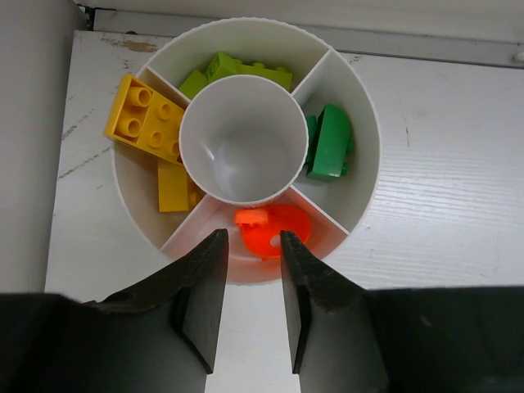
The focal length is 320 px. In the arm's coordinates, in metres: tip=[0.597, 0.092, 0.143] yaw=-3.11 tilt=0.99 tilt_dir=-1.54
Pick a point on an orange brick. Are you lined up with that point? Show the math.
Orange brick: at (269, 230)
Where the gripper would land if it went straight down: (254, 234)
Error right in the image ≈ 0.010 m
Error up in the image ≈ 0.003 m
Image right, in the arm's axes = (cos(yaw), sin(yaw)) = (cos(-3.11), sin(-3.11)) = (-1.000, -0.032)
Image up, in the arm's axes = (-sin(yaw), cos(yaw)) = (0.032, -1.000)
Move = error right × image right + error up × image up = 0.010 × (-1.000, -0.032) + 0.003 × (0.032, -1.000) = (-0.010, -0.003) m
Target = tip + move = (0.597, 0.092) + (-0.010, -0.003) = (0.587, 0.089) m
Length of the move = √((-0.010)² + (-0.003)²) = 0.010 m
Lined up (within 0.02 m)? 0.010 < 0.02, so yes
